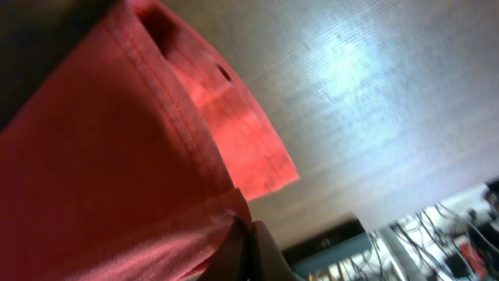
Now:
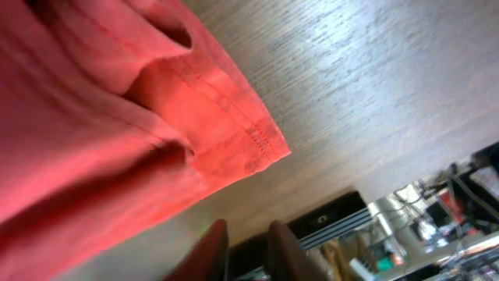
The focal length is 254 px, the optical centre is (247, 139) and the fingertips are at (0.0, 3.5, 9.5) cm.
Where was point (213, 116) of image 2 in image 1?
[244, 146]
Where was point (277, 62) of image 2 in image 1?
[292, 110]
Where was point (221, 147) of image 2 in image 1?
[247, 170]
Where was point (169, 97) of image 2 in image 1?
[218, 131]
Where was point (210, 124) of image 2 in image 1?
[242, 152]
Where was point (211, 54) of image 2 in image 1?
[248, 102]
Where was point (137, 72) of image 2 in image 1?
[201, 109]
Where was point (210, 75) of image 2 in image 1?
[245, 116]
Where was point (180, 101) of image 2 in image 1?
[225, 133]
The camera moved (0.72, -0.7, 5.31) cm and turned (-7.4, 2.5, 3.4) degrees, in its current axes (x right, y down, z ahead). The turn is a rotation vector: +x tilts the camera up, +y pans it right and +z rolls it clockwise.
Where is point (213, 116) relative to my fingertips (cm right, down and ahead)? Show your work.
Match in image 1: (244, 146)
Lens distortion: small
Corrected for the turn = (244, 146) rotated by (7.4, -2.5, -3.4) degrees = (232, 114)
Parallax in x = 232 - 213 = 19 px
Pixels from centre = 232 - 247 = -15 px
Depth = (focal length * move right - pixels from centre * move ahead) / parallax = (254 * 0.72 - (-15) * 5.31) / 19 = (182.88 - (-79.65)) / 19 = 262.53 / 19 = 13.8 cm
Right of the camera = (x - centre x) * depth / focal length = (213 - 247) * 13.8 / 254 = -1.8 cm
Down from the camera = (y - centre y) * depth / focal length = (116 - 139) * 13.8 / 254 = -1.2 cm
Offset = (right, down, depth) - fingertips = (-1.8, -1.2, 13.8) - (0.0, 3.5, 9.5) = (-1.8, -4.7, 4.3) cm
Between the fingers? no
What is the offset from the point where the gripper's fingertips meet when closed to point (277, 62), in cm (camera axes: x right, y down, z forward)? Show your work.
Match in image 1: (292, 110)
Lens distortion: small, but the shift is too small to rely on once the turn is undone
Depth by eye ≈ 12.8 cm
Right of the camera = (x - centre x) * depth / focal length = (277 - 247) * 12.8 / 254 = 1.5 cm
Down from the camera = (y - centre y) * depth / focal length = (62 - 139) * 12.8 / 254 = -3.9 cm
Offset = (right, down, depth) - fingertips = (1.5, -3.9, 12.8) - (0.0, 3.5, 9.5) = (1.5, -7.4, 3.3) cm
Between the fingers? no
